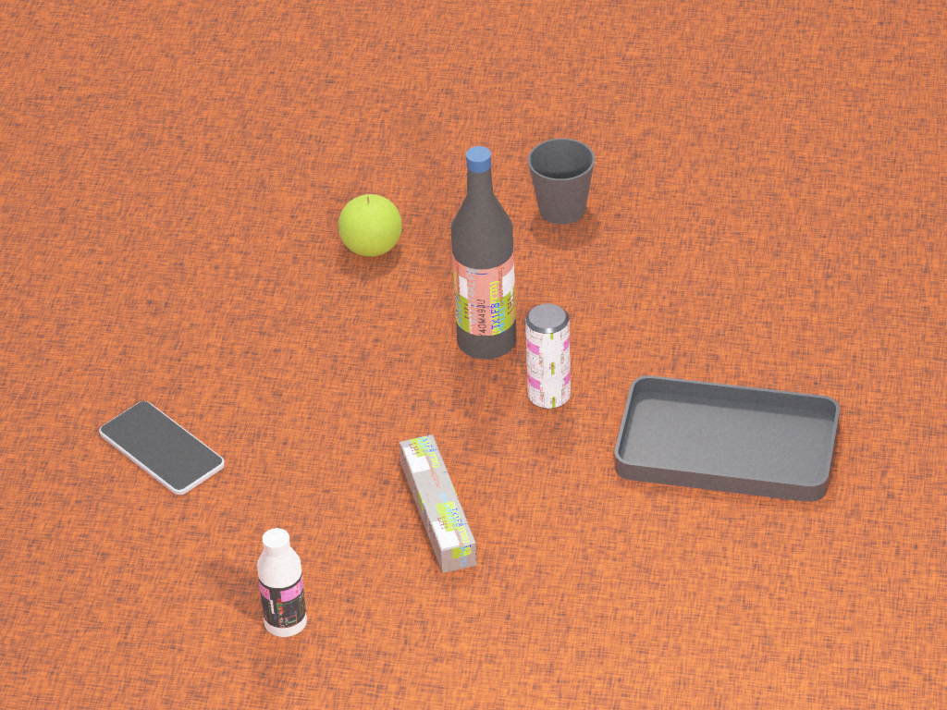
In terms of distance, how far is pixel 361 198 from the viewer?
3.832m

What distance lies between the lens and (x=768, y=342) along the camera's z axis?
12.171 ft

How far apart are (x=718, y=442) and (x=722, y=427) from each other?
27 millimetres

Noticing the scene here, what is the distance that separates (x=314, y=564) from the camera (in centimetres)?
345.5

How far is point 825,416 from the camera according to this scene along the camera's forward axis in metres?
3.603

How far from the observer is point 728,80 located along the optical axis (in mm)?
4109

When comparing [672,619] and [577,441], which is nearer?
[672,619]

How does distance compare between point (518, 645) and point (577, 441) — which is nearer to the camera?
point (518, 645)

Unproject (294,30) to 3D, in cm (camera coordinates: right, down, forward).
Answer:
(-25.8, -46.7, 423.2)

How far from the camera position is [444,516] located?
11.322 feet

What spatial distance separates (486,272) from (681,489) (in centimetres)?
36.1

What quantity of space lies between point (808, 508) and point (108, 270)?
0.995m

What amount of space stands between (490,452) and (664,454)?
0.212m

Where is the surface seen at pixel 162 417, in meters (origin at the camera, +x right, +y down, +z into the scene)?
(-0.385, 0.077, 3.637)

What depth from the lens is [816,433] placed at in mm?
3582

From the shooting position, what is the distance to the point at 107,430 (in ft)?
11.888

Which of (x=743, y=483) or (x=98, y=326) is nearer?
(x=743, y=483)

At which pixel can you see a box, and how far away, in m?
[437, 504], 3.466 m

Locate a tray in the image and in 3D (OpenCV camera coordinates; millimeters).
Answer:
(728, 438), at (311, 102, 3581)
